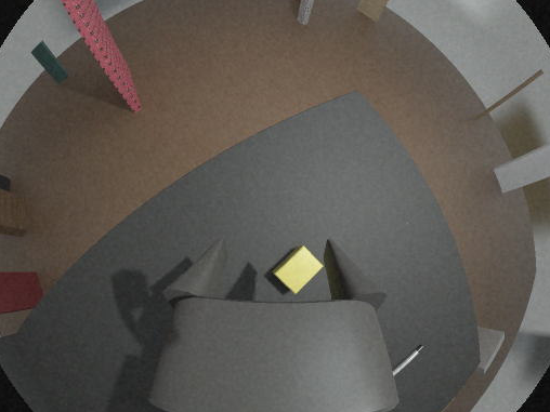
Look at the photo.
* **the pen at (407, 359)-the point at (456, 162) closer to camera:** The pen at (407, 359).
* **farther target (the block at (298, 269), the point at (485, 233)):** The point at (485, 233).
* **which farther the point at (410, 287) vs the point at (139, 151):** The point at (139, 151).
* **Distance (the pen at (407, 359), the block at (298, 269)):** 24.2 centimetres.
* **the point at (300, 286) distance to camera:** 18.0 centimetres.
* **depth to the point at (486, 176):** 132.5 centimetres.
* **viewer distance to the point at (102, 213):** 87.1 centimetres.
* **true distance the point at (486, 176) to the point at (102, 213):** 355.8 centimetres.
